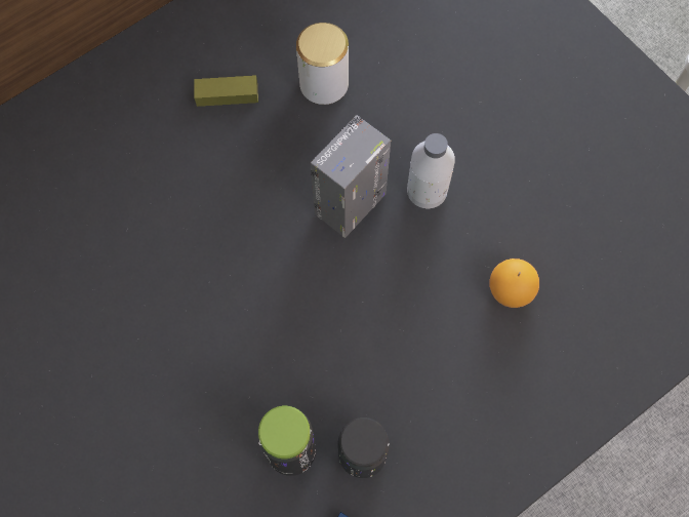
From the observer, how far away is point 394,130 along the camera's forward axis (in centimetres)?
132.6

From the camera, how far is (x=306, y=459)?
1070mm

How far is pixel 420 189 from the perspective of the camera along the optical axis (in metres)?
1.229

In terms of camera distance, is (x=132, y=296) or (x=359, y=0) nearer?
(x=132, y=296)

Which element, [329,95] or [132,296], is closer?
[132,296]

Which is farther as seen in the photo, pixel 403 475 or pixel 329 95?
pixel 329 95

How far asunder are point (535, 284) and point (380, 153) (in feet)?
0.890

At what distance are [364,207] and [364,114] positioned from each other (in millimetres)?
173

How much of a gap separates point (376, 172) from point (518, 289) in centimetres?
24.2

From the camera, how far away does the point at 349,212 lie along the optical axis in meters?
1.197

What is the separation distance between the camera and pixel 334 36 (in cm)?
125.6

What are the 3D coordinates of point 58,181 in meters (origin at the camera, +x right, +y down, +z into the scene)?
(-0.420, -0.114, 1.299)

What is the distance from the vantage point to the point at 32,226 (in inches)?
50.13

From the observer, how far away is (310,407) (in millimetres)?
1178

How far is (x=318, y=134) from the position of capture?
4.345 feet

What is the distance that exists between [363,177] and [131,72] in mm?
453

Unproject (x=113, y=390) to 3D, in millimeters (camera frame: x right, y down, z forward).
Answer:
(-310, 177, 1187)
